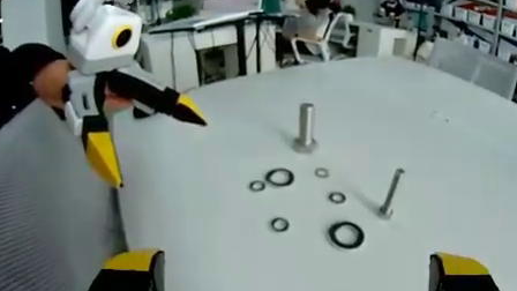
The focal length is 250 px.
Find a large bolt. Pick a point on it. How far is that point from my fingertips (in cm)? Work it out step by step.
Where the fingertips would meet: at (292, 260), depth ≈ 12.5 cm
Large bolt: at (304, 144), depth ≈ 33.6 cm
Forward = object depth − fingertip depth = 33.6 − 12.5 = 21.1 cm
Right of the fingertips ≈ 2.2 cm
Down from the fingertips ≈ -6.7 cm
Distance = √(forward² + right² + down²) = √(21.1² + 2.2² + (-6.7)²) = 22.2 cm
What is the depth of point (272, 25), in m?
2.224
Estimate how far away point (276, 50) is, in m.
2.423
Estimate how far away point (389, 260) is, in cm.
19.1
